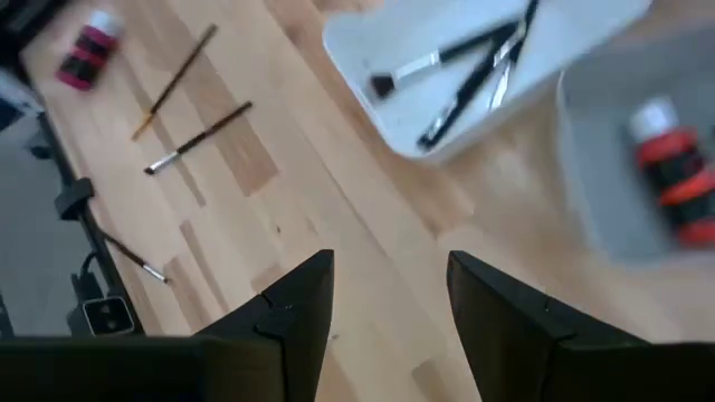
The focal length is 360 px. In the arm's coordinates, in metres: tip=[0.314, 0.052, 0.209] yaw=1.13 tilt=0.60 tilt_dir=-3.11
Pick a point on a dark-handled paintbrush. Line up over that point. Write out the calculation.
Dark-handled paintbrush: pixel (194, 141)
Spot straight below the gripper: (445, 263)
Gap right in the image ≈ -0.269 m
Gap up in the image ≈ 0.135 m
Image right, in the arm's axes = (cos(yaw), sin(yaw)) = (cos(1.13), sin(1.13)) = (0.427, 0.904)
Image up, in the arm's axes = (-sin(yaw), cos(yaw)) = (-0.904, 0.427)
Move = gap right × image right + gap up × image up = -0.269 × (0.427, 0.904) + 0.135 × (-0.904, 0.427) = (-0.237, -0.186) m
Goal = tip + move = (0.314, 0.052) + (-0.237, -0.186) = (0.077, -0.134) m
Length of the move = √((-0.237)² + (-0.186)²) = 0.301 m
Already lined up (within 0.02 m)? 0.301 ≥ 0.02, so no
